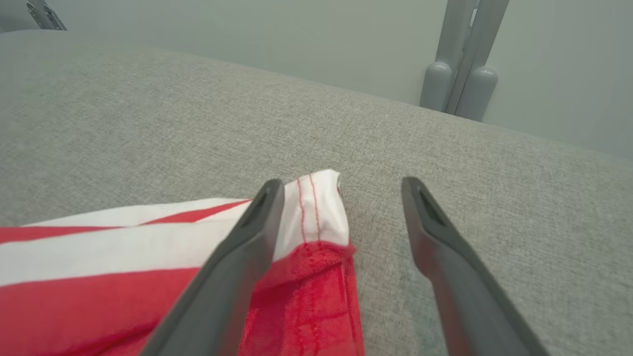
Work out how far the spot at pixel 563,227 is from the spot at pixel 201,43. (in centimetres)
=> 68.5 centimetres
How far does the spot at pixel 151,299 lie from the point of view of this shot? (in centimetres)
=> 9.8 centimetres
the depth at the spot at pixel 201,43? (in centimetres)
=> 63.0 centimetres
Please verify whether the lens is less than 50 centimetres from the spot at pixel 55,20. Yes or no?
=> No
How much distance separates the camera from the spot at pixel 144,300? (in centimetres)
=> 9.7 centimetres
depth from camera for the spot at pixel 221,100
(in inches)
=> 8.5 inches
